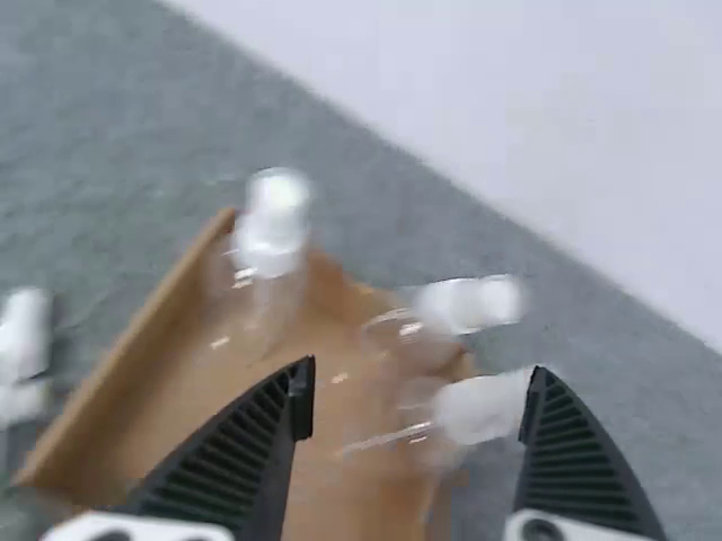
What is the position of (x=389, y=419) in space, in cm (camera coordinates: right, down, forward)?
(1.4, 10.9, 37.5)

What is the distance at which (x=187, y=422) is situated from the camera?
33.3cm

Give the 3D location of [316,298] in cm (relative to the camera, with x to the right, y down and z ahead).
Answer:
(-4.2, 2.1, 39.3)

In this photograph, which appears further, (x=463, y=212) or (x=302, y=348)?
(x=463, y=212)

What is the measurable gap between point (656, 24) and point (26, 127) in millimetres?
475

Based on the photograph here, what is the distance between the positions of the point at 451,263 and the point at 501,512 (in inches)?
8.68

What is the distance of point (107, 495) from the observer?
30.2cm

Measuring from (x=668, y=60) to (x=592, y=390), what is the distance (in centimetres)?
27.8

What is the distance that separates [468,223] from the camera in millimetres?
520

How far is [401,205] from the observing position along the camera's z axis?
49.8 cm

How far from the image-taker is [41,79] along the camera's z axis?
0.410 m

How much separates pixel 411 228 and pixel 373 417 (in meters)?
0.194

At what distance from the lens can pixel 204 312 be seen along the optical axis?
36.7cm

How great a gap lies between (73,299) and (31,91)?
0.183 metres

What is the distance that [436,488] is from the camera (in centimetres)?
36.0

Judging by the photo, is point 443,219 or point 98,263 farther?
point 443,219

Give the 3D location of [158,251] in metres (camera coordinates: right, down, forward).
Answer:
(-0.160, -0.015, 0.384)

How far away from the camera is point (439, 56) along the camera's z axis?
45.3 cm

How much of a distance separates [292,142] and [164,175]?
12.1cm

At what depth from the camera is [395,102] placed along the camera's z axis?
0.500 metres
